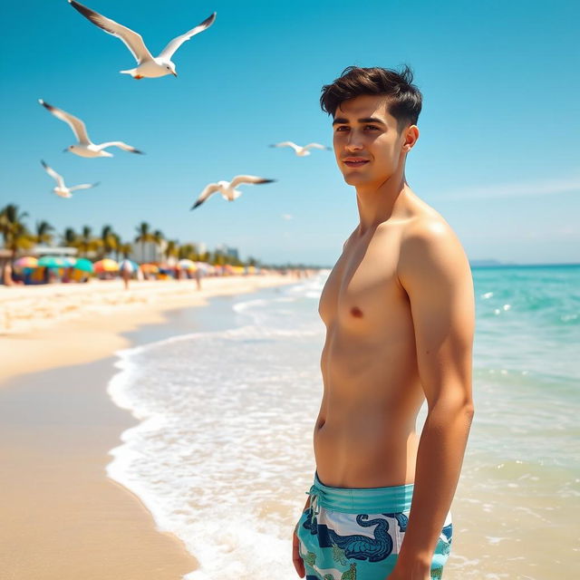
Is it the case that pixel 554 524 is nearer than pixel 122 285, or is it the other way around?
pixel 554 524

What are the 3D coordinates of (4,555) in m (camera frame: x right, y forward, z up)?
(-1.63, 3.39, -1.52)

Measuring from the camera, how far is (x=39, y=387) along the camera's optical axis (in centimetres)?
836

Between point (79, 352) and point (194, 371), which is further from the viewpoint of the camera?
point (79, 352)

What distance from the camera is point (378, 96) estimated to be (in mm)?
1463

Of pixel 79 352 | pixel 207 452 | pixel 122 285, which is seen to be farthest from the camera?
pixel 122 285

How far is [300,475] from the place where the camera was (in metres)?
4.73

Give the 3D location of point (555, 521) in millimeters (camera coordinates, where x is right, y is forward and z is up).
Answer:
(1724, 3854, -1506)

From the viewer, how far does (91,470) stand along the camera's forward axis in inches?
192

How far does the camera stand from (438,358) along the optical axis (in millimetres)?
1271

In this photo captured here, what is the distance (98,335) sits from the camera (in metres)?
15.1

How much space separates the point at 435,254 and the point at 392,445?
18.9 inches

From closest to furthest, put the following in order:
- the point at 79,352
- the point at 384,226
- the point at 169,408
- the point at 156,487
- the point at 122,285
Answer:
1. the point at 384,226
2. the point at 156,487
3. the point at 169,408
4. the point at 79,352
5. the point at 122,285

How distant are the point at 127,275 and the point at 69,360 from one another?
36213 mm

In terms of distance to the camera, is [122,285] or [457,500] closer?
[457,500]

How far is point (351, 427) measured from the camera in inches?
57.3

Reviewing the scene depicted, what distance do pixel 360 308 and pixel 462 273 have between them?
0.85ft

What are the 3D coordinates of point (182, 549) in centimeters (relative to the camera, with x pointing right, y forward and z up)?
(-64, 353, -155)

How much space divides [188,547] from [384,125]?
2.98m

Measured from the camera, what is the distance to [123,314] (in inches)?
923

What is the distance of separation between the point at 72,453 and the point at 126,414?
1.51 meters

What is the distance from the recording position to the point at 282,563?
338 centimetres

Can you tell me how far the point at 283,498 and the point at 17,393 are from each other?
5.07 meters
